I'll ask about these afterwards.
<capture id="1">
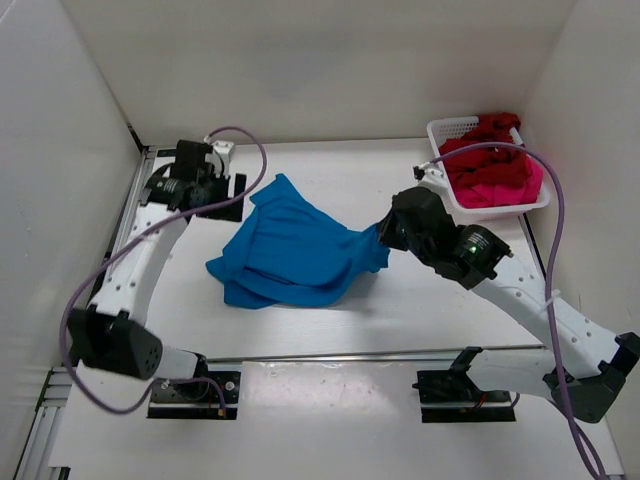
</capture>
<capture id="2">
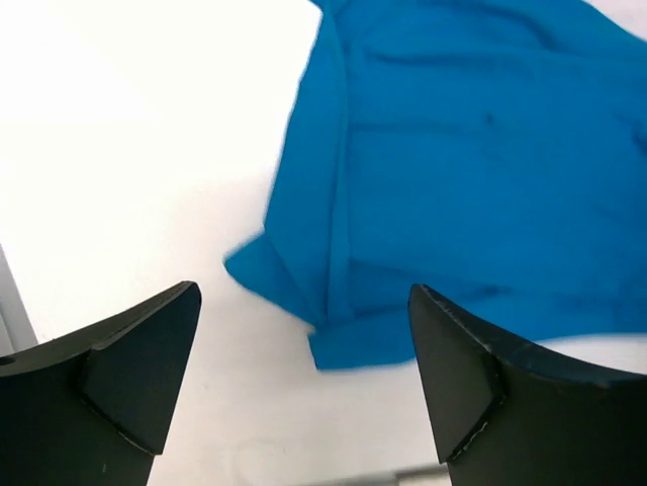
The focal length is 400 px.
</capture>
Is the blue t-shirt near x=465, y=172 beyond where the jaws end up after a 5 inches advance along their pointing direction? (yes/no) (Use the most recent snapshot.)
Yes
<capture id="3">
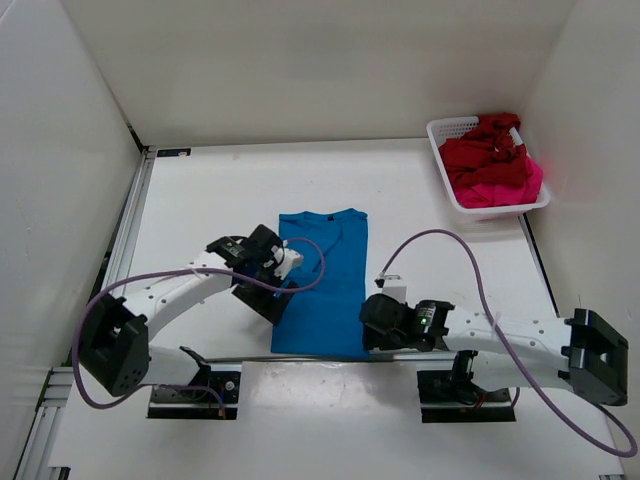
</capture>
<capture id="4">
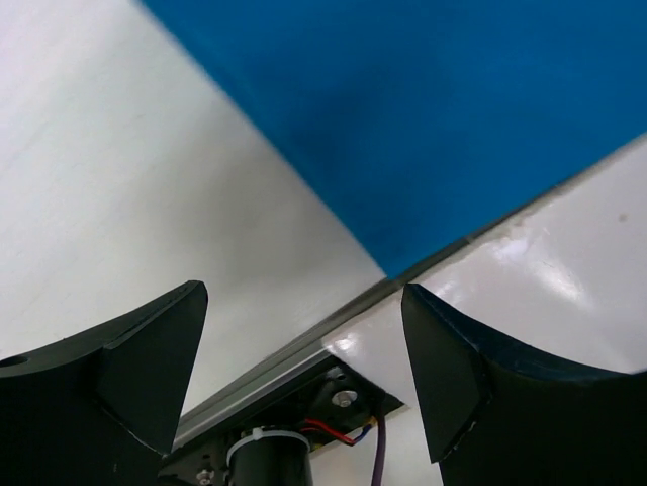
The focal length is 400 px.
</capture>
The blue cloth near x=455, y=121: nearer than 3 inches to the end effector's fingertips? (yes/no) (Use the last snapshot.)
No
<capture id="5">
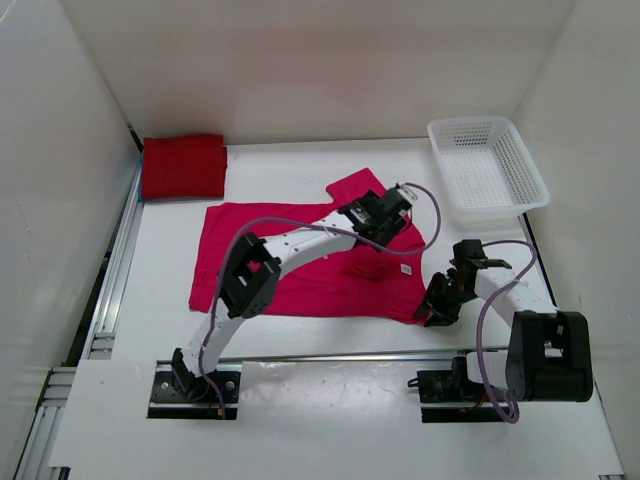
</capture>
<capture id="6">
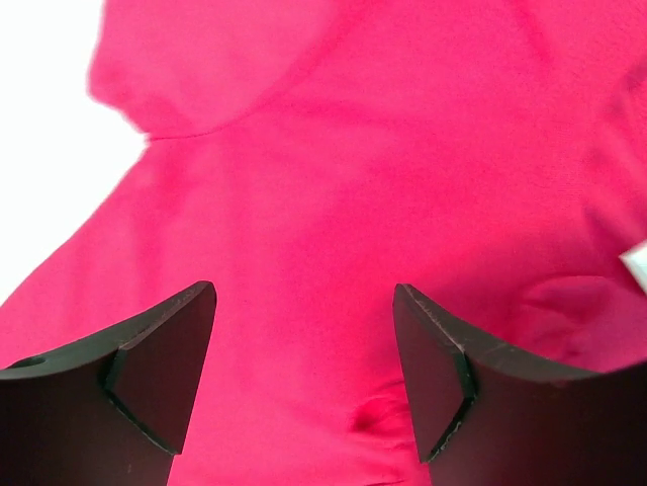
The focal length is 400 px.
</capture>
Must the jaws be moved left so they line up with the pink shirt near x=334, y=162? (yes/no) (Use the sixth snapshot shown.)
No
